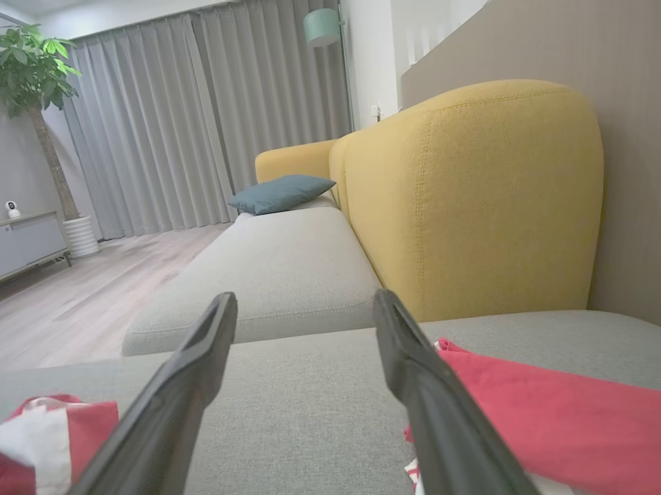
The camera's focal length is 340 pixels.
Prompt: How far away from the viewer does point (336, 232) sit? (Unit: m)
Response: 1.116 m

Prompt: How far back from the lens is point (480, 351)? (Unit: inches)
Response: 15.2 in

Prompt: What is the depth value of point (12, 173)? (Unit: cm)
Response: 265.4 cm

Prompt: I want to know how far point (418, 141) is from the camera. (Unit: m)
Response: 0.546 m

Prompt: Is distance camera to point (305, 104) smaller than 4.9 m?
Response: yes

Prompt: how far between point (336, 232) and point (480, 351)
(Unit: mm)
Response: 763 mm

